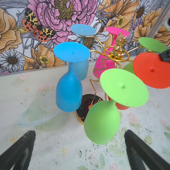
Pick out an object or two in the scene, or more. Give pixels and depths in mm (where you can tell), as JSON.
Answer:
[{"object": "orange-red wine glass", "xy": [153, 70]}, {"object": "pale floral-printed bench", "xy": [6, 103], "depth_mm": 413}]

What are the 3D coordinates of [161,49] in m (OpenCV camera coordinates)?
(0.202, -0.089, 0.263)

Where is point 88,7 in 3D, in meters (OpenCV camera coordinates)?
(0.017, -0.379, 0.488)

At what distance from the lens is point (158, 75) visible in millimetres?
179

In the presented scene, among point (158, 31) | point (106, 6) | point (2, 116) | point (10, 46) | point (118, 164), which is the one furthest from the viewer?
point (158, 31)

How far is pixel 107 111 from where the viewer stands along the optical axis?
19.4 centimetres

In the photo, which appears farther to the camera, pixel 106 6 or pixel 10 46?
pixel 106 6

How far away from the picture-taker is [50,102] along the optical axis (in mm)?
452

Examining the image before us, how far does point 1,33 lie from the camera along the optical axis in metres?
0.411

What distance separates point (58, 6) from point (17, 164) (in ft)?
1.786

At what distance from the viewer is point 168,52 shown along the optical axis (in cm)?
19.6

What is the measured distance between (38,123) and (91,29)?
0.383 meters

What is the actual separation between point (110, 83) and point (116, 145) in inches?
13.07

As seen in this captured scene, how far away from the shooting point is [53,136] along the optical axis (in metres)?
0.366

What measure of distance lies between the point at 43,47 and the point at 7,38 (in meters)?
0.163

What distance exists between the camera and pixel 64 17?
0.472 metres

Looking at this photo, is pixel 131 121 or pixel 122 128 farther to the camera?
pixel 131 121

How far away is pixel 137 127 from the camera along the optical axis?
449 mm
